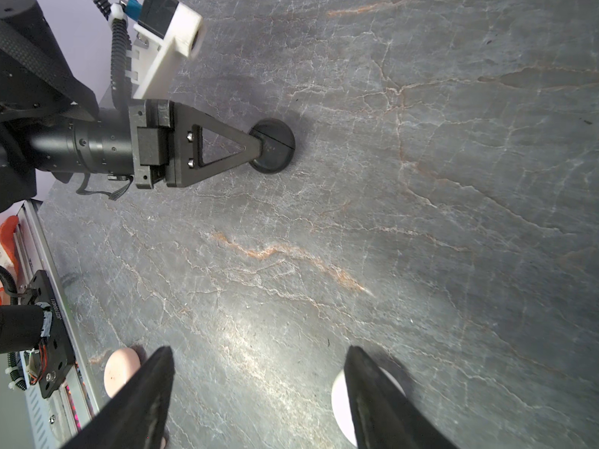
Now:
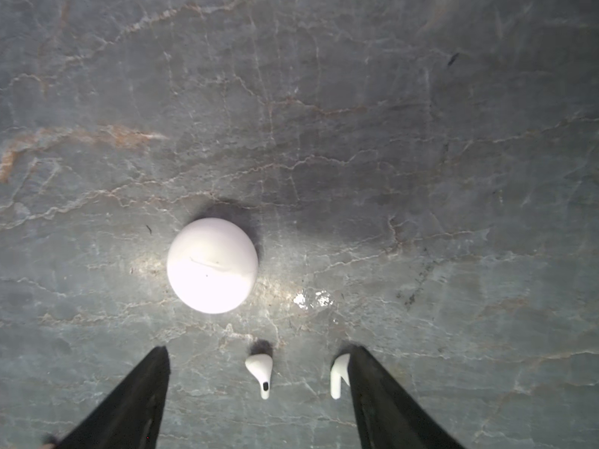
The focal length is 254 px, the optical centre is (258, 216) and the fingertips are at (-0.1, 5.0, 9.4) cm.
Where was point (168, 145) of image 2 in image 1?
[372, 301]
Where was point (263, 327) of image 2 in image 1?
out of view
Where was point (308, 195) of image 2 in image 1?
[477, 409]
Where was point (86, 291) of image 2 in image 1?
[260, 352]
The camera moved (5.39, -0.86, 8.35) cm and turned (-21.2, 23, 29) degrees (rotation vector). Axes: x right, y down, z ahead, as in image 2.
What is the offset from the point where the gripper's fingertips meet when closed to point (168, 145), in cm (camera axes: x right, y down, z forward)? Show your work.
Same point in image 1: (372, 301)
Lens distortion: small
Corrected for the turn = (372, 301) rotated by (21.2, -23, -29) degrees = (266, 169)
Parallax in x = 266 - 168 = 98 px
Pixels from centre = 266 - 258 = 8 px
Depth = (focal length * move right - pixels from centre * move ahead) / parallax = (254 * 5.39 - 8 * 8.35) / 98 = (1369.06 - 66.8) / 98 = 1302.26 / 98 = 13.3 cm
Right of the camera ~ -4.7 cm
Down from the camera ~ -3.5 cm
Offset = (right, down, depth) - fingertips = (-4.7, -3.5, 13.3) - (-0.1, 5.0, 9.4) = (-4.6, -8.5, 3.9) cm
Between the fingers? no
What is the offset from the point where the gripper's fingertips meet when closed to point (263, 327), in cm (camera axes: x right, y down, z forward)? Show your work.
Same point in image 1: out of view, so can't triangulate
Depth ~ 15.7 cm
Right of the camera ~ 0.3 cm
Down from the camera ~ 6.5 cm
Offset = (right, down, depth) - fingertips = (0.3, 6.5, 15.7) - (-0.1, 5.0, 9.4) = (0.4, 1.5, 6.3) cm
Between the fingers? no
